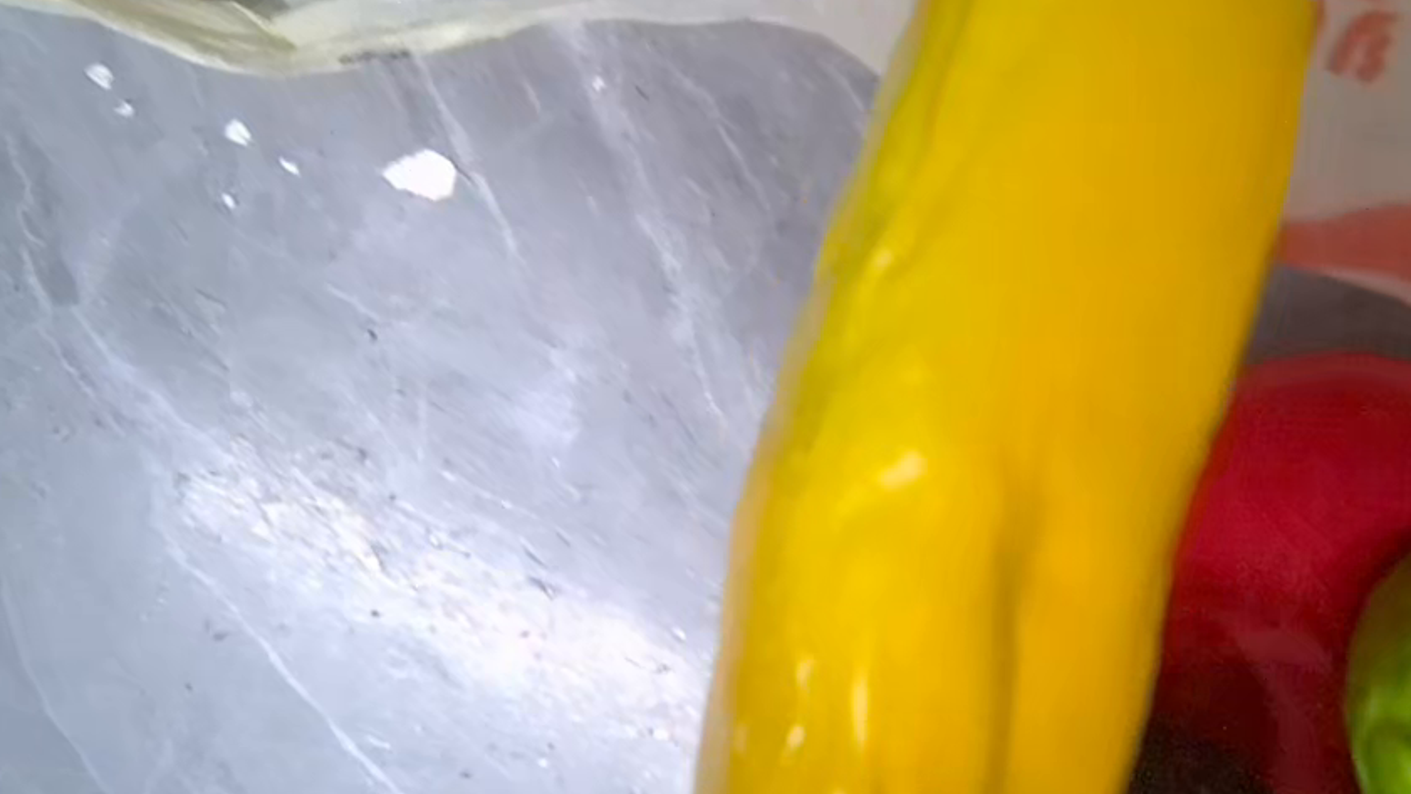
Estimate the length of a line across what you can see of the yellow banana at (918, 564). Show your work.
Actual size ≈ 2.8 cm
Edges: (738, 521), (1162, 622)
Size in the image = sqrt((1162 - 738)^2 + (622 - 521)^2) = 436 px
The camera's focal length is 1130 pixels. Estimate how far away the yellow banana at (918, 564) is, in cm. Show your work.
Distance from the camera = focal length * actual size / size in the image = 1130 * 2.8 / 436 = 7.3 cm
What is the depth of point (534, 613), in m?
0.237
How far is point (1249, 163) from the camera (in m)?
0.073
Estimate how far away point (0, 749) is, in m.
0.242
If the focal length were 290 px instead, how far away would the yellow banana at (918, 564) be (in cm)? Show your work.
Distance from the camera = focal length * actual size / size in the image = 290 * 2.8 / 436 = 1.9 cm
